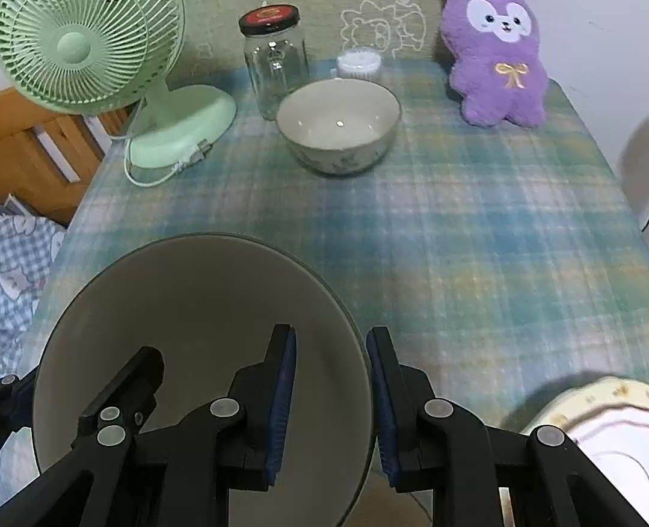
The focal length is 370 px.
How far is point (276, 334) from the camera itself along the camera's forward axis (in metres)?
0.11

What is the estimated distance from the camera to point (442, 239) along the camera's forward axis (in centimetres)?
33.6

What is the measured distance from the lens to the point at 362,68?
38.5cm

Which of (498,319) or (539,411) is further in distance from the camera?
(498,319)

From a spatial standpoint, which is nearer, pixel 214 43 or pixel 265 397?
pixel 265 397

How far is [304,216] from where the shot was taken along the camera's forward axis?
36.7 centimetres

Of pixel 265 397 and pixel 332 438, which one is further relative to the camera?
pixel 332 438

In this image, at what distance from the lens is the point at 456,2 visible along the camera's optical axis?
35.6 cm

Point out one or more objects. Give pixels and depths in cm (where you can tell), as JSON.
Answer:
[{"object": "plaid tablecloth", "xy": [482, 241], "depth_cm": 33.0}, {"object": "bowl", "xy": [187, 324], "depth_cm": 14.6}, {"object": "cream plate", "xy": [632, 451]}]

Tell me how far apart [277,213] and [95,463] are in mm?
329

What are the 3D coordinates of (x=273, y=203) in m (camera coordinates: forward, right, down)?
(0.380, -0.053, -0.062)

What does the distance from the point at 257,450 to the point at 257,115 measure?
47.0 centimetres

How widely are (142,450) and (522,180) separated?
16.34 inches

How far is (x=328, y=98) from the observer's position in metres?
0.38

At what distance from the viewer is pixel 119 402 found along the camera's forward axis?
0.10m

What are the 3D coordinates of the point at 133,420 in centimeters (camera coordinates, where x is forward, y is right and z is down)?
(9.7, -5.9, 4.9)

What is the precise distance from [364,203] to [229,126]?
0.757 feet

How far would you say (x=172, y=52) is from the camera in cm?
31.0
